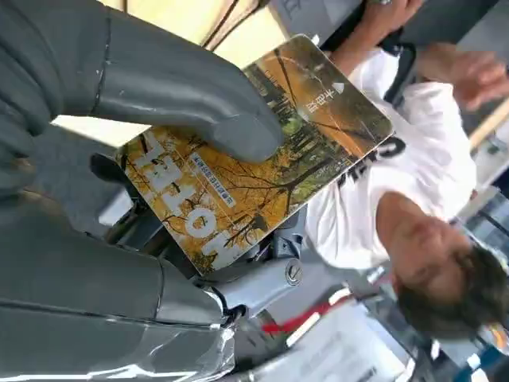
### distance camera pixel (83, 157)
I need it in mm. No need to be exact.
1437 mm

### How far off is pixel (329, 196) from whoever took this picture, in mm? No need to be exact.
775 mm

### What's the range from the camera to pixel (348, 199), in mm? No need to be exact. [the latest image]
783 mm

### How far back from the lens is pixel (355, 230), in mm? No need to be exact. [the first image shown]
776 mm

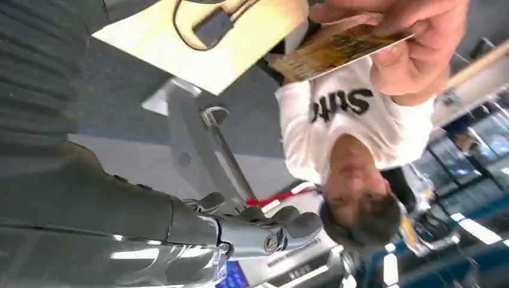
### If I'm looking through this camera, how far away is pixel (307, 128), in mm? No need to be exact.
779 mm

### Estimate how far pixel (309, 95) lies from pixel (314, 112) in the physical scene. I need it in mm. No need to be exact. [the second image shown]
54 mm

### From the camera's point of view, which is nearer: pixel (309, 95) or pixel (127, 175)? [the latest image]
pixel (309, 95)

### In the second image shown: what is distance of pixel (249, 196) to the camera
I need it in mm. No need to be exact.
2026 mm

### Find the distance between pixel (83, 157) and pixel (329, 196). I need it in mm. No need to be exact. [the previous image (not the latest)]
1099 mm

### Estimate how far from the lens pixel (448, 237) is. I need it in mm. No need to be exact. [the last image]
1669 mm

